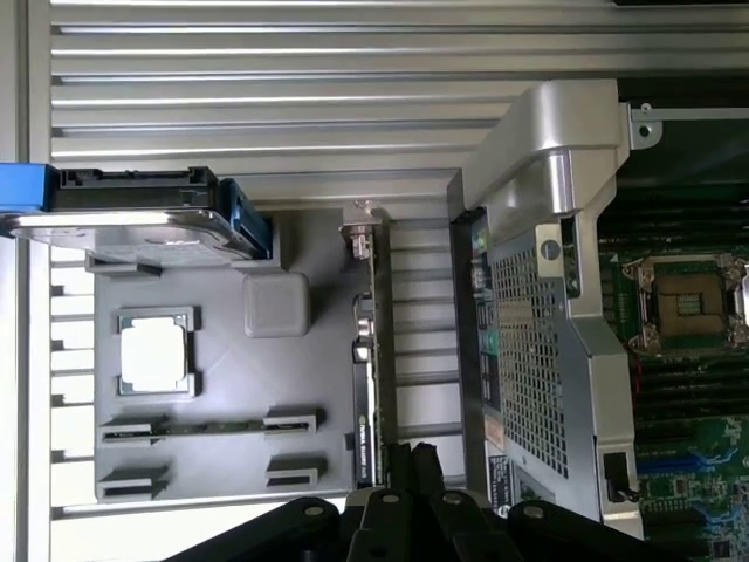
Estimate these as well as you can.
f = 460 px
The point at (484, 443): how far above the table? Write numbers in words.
Two centimetres.
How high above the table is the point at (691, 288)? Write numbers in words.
Two centimetres.
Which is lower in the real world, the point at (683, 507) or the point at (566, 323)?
The point at (683, 507).
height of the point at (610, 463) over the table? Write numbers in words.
Seventeen centimetres.
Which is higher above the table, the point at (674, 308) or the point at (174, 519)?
The point at (674, 308).
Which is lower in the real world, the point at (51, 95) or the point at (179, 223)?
The point at (51, 95).
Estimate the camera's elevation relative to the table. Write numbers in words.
Thirty-five centimetres.
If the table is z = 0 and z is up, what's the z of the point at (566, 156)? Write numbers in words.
Seventeen centimetres.
